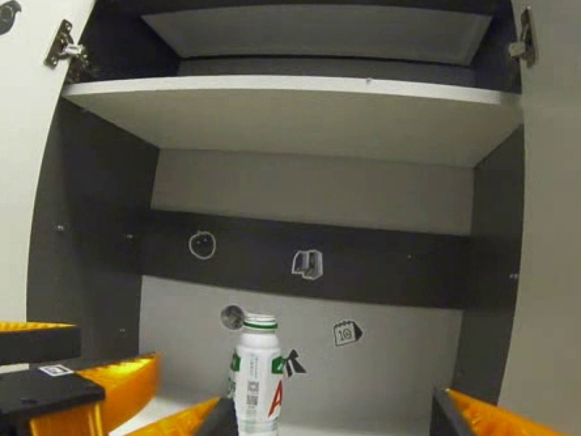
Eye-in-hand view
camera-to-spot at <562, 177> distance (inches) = 9
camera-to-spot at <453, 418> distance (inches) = 4
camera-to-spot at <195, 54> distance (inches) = 25
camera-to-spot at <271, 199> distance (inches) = 23
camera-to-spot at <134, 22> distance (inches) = 20
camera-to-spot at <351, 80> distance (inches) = 14
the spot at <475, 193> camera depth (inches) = 21
